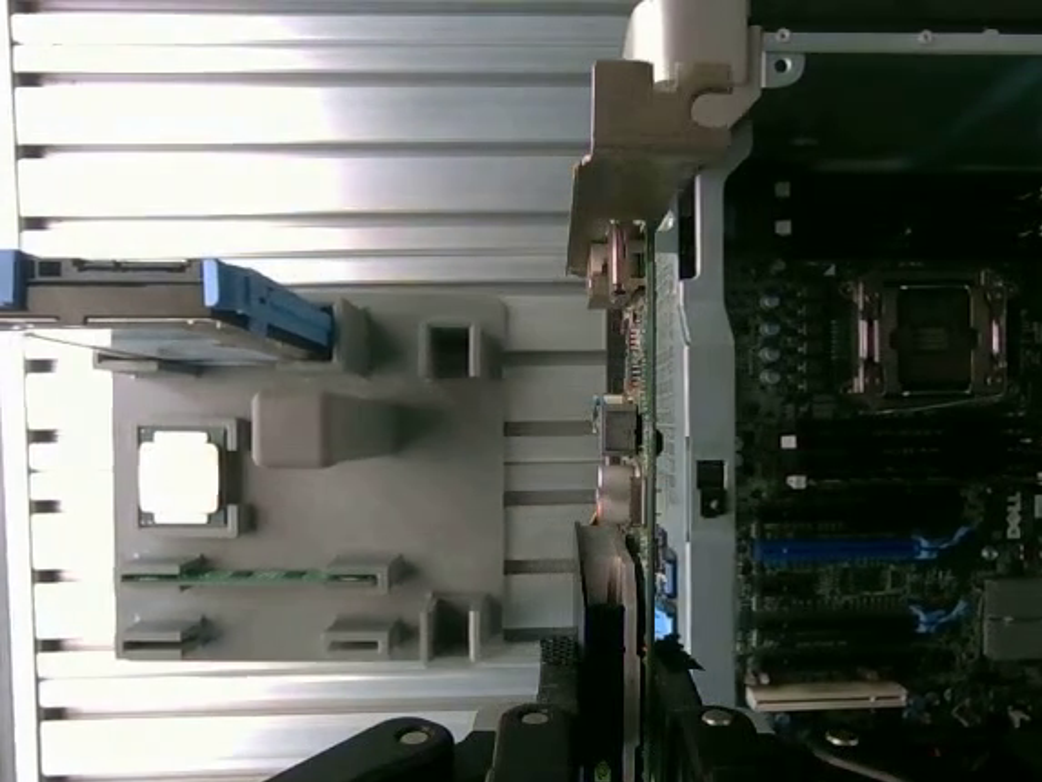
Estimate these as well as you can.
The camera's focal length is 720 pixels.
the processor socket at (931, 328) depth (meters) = 0.396
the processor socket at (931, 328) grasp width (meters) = 0.085
